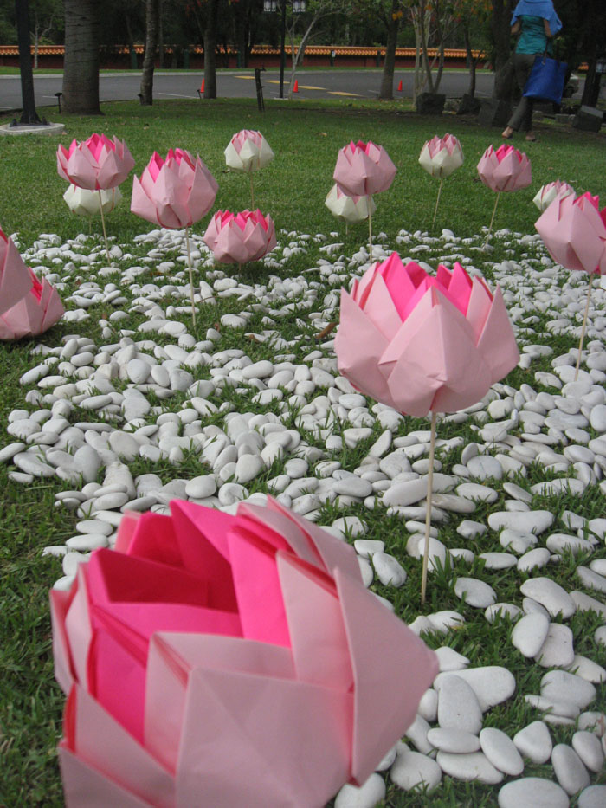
The white and pink origami lotus at pixel (423, 338) — how wide is it in reality?
roughly 19.0 centimeters
Estimate depth: the white and pink origami lotus at pixel (423, 338).
roughly 110.8 centimeters
